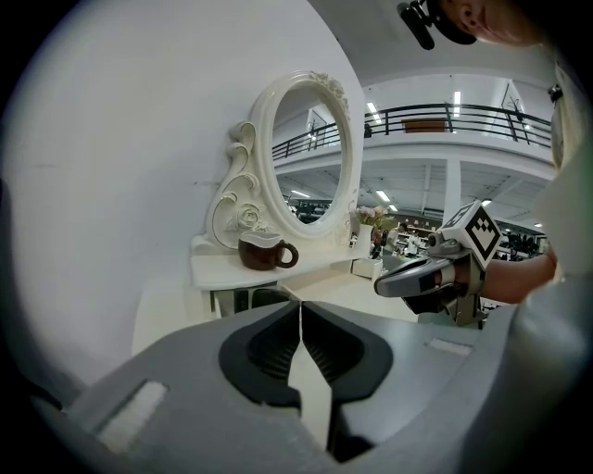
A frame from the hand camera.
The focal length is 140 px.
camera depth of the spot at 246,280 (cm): 22.7
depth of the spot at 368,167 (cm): 293.8
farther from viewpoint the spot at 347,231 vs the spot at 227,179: spot at 347,231
